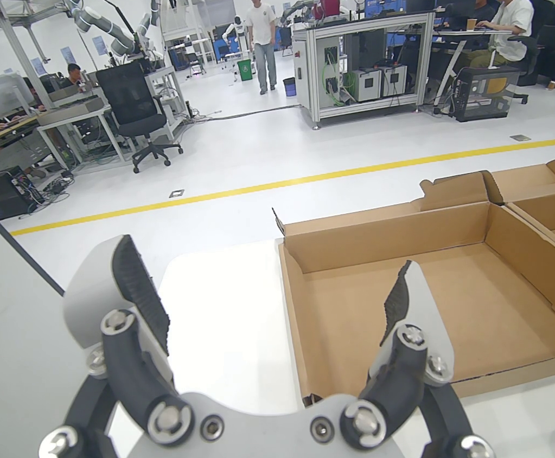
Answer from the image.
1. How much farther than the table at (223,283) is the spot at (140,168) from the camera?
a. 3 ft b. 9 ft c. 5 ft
b
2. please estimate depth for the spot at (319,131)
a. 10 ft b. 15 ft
a
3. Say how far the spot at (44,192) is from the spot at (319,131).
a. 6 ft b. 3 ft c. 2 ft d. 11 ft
d
